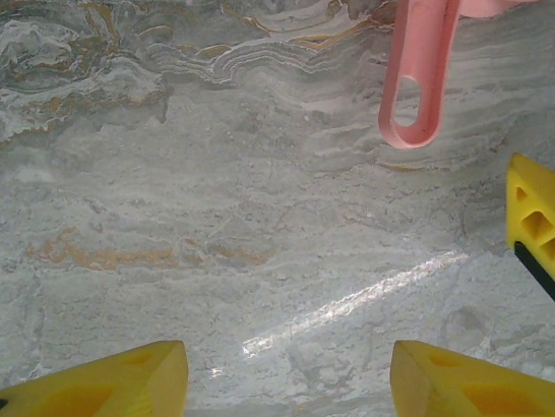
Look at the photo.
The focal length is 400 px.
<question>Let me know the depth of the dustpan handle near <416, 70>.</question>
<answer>Close to 181 millimetres.</answer>
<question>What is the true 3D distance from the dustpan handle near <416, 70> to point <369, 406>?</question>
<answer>It's about 190 millimetres.</answer>
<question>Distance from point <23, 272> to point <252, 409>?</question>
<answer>approx 143 millimetres</answer>
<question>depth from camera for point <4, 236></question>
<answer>Around 198 millimetres.</answer>
